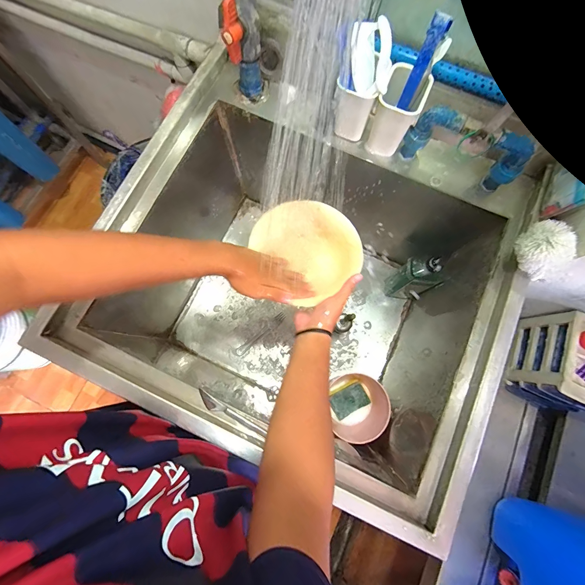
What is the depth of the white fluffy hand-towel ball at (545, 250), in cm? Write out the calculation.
Opposite edges: (513, 250), (576, 250)
Real size ~ 9.9 cm
Size in the image = 576 - 513 = 63 px
Focal length ~ 300 px
Distance = focal length * real size / size in the image = 300 * 9.9 / 63 = 47.1 cm
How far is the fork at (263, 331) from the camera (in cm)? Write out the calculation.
Opposite edges: (237, 355), (285, 314)
Real size ~ 18.5 cm
Size in the image = sqrt((285 - 237)**2 + (355 - 314)**2) = 63 px
Distance = focal length * real size / size in the image = 300 * 18.5 / 63 = 88.1 cm
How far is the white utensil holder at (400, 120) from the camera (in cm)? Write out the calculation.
Opposite edges: (411, 64), (371, 154)
Real size ~ 17.5 cm
Size in the image = sqrt((411 - 371)**2 + (154 - 64)**2) = 98 px
Distance = focal length * real size / size in the image = 300 * 17.5 / 98 = 53.6 cm
